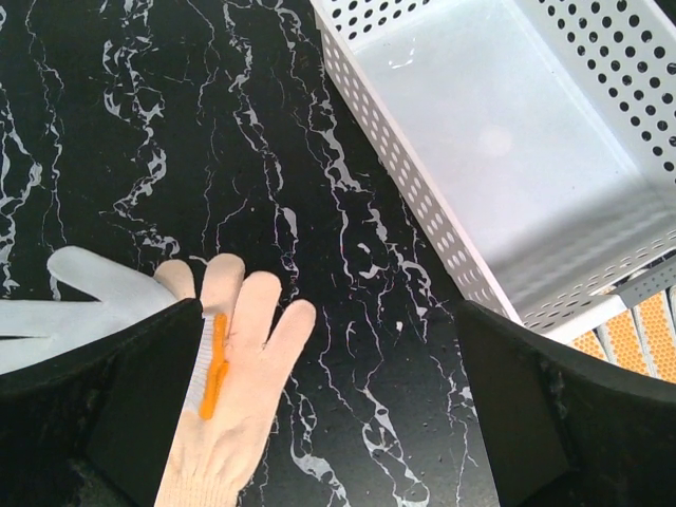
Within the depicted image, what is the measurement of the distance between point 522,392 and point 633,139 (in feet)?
1.127

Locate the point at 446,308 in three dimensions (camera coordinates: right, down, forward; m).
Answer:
(0.092, 0.041, 0.327)

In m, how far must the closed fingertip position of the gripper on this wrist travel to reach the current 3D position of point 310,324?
0.176

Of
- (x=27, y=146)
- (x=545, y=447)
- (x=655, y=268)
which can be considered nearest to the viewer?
(x=545, y=447)

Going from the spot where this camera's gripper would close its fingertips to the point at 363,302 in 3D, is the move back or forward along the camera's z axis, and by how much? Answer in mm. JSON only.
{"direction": "forward", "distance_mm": 180}

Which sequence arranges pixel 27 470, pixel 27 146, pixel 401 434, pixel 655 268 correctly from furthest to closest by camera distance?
1. pixel 27 146
2. pixel 401 434
3. pixel 655 268
4. pixel 27 470

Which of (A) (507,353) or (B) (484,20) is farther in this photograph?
(B) (484,20)

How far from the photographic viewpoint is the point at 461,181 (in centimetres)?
34.4

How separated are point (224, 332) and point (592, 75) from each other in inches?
14.47

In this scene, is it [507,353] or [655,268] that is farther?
[655,268]

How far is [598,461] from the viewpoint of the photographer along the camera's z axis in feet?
0.229

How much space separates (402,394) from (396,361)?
0.081 feet

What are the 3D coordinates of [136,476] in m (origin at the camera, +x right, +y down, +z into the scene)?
(-0.048, 0.054, 0.101)

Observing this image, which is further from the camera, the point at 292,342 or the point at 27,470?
the point at 292,342

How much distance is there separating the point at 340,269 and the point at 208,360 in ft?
0.399

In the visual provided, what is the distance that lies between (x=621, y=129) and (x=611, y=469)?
36.9 centimetres

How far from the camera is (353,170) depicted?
35.2cm

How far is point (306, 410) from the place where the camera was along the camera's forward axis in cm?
31.4

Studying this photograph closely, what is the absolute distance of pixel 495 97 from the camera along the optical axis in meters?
0.357

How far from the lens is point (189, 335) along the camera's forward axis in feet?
0.449

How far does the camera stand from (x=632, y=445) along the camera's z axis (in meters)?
0.062

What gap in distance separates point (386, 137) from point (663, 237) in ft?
0.777

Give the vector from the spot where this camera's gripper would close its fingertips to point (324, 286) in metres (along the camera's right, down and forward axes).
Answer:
(-0.003, 0.005, 0.183)

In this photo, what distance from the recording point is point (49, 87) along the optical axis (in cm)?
37.2

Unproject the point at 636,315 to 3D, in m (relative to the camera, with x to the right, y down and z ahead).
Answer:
(0.240, 0.045, 0.320)

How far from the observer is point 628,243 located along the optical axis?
33.2 centimetres

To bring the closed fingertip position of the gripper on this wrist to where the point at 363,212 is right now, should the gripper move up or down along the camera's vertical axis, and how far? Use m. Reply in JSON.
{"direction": "up", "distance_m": 0.055}
